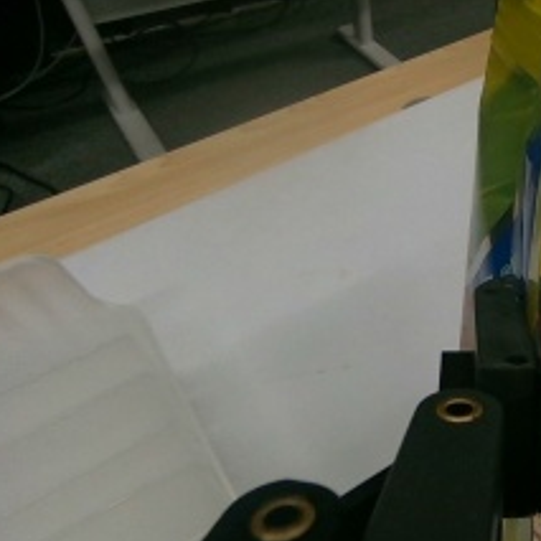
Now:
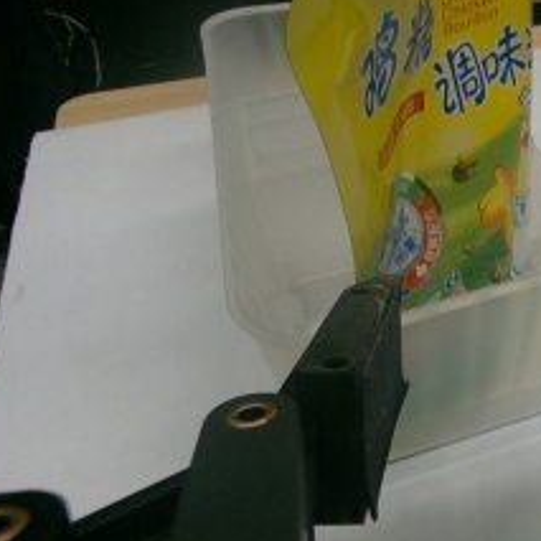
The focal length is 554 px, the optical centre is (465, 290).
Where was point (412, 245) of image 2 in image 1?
out of view
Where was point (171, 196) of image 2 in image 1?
out of view
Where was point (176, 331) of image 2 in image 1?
out of view
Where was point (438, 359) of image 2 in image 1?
out of view
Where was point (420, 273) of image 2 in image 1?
out of view
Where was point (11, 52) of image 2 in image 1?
out of view
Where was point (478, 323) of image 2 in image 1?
out of view
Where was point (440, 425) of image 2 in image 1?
out of view
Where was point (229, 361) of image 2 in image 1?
out of view
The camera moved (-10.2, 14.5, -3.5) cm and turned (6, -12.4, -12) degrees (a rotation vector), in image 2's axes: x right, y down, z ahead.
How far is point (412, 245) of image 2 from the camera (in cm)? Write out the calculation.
Match in image 1: out of view, so can't triangulate
Depth ≈ 18.4 cm
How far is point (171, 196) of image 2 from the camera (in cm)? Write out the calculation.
Match in image 1: out of view, so can't triangulate
Depth ≈ 32.4 cm
